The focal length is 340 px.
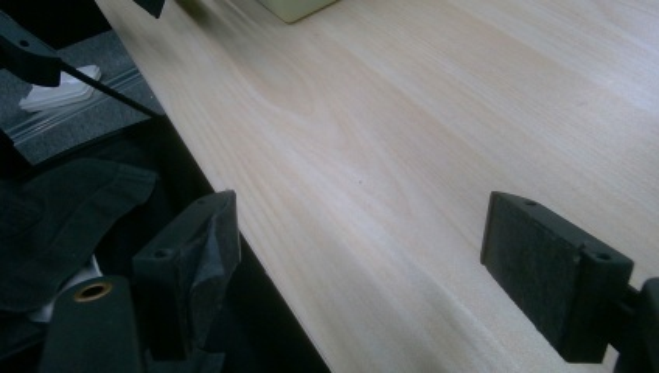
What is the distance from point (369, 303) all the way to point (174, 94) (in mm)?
163

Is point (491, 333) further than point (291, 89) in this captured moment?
No

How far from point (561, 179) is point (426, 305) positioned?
0.085 m

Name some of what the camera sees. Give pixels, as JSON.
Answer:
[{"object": "basket", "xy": [300, 8]}]

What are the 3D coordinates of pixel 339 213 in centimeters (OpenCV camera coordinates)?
(0.5, 1.2, 15.0)

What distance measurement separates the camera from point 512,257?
87 millimetres

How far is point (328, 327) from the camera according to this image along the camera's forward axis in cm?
12.6

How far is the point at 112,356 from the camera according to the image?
4.8 cm

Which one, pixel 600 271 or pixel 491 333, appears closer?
pixel 600 271

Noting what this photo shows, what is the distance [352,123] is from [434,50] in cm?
7.4

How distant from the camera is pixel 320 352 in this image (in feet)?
0.400

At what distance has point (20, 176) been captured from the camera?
40.8 centimetres

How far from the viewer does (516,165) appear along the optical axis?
155 mm

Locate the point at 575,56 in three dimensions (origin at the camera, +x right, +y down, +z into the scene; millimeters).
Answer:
(139, -73, 188)

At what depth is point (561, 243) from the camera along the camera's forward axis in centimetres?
7.0

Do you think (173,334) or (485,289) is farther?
(485,289)

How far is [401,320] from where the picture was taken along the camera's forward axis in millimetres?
125

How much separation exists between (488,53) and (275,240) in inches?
6.34
